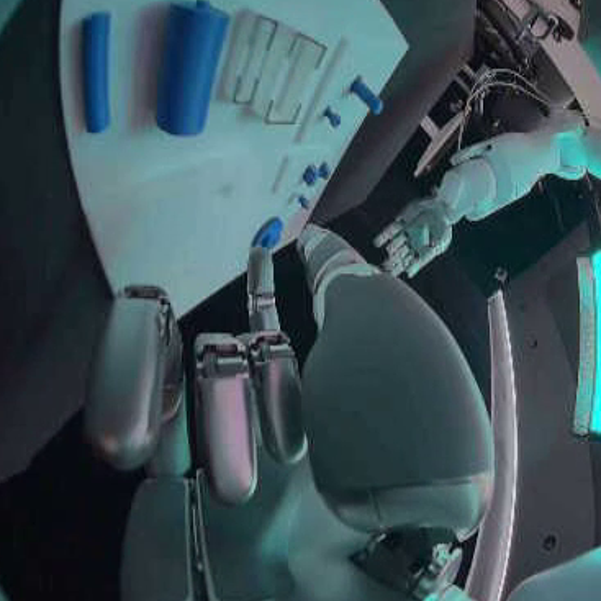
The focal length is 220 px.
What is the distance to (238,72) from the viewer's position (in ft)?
0.419

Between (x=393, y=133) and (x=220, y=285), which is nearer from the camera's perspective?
(x=220, y=285)

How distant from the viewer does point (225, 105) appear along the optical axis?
0.478 ft

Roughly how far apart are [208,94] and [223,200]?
0.130m

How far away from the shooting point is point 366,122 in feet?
1.109

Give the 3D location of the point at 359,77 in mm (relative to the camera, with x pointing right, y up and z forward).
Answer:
(71, 224, 219)

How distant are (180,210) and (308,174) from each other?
0.188 metres

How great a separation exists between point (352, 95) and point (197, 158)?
214 millimetres

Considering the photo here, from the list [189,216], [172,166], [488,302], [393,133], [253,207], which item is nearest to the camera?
[172,166]

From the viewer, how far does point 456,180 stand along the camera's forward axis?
0.301 m

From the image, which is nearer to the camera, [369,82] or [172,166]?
[172,166]

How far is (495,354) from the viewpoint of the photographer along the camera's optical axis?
1.759 m

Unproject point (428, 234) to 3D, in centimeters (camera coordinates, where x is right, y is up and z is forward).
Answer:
(22.6, 9.5, 34.7)

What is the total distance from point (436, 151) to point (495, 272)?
1.774 metres

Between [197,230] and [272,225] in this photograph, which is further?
[272,225]

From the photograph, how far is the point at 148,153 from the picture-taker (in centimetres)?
12.3

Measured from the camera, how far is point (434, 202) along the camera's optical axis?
34.3 cm

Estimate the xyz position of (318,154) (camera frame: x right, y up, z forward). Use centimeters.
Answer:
(2.6, 17.5, 30.5)

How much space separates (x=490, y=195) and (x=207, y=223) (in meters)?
0.439

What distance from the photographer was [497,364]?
167.7 centimetres

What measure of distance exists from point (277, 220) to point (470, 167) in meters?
0.345

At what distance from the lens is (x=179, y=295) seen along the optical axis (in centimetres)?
27.8

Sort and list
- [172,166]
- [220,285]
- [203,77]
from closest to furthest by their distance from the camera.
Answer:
[203,77]
[172,166]
[220,285]
